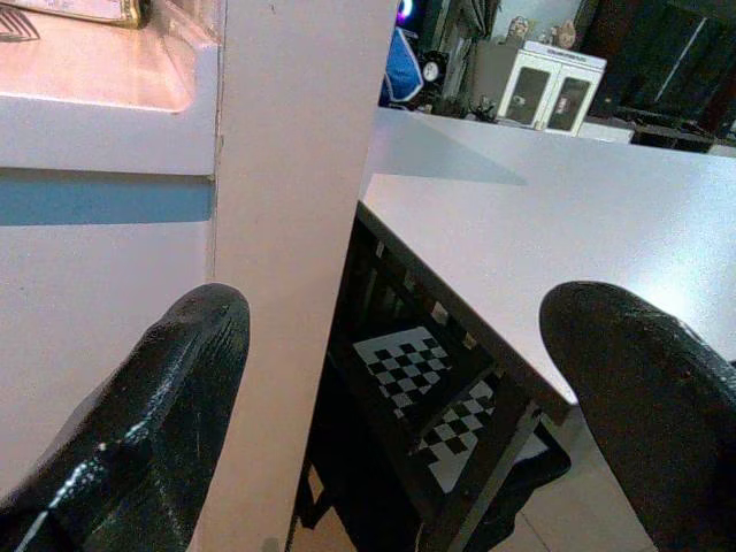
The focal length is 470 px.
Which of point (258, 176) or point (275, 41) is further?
point (258, 176)

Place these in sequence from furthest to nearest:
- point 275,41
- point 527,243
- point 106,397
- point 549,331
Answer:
point 527,243 > point 275,41 > point 549,331 > point 106,397

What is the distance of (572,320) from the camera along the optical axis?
9.4cm

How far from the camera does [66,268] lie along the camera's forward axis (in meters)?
0.279

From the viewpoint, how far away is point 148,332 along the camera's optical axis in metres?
0.076

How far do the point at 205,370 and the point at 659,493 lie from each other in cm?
7.4

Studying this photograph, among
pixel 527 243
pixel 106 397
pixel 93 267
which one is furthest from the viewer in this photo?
pixel 527 243

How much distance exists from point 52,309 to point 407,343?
32.03 inches

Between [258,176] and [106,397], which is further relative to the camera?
[258,176]

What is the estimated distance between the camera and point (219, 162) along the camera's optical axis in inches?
10.84

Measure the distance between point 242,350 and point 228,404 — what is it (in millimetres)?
13

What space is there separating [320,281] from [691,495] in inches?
12.12

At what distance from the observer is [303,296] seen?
14.25 inches

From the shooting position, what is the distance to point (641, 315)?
0.079 metres

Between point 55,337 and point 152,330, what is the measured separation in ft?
0.928

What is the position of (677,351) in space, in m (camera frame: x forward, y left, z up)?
(0.070, -0.047, -0.012)

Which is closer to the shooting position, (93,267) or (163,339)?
(163,339)

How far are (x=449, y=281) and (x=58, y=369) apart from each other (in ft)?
0.913

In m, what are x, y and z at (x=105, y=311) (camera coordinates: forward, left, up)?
(0.305, 0.175, -0.028)

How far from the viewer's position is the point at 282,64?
10.27 inches

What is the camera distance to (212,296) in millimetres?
92

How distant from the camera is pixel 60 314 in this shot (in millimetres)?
293

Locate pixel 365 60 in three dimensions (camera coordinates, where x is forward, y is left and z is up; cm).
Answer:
(27.8, 0.2, 12.6)
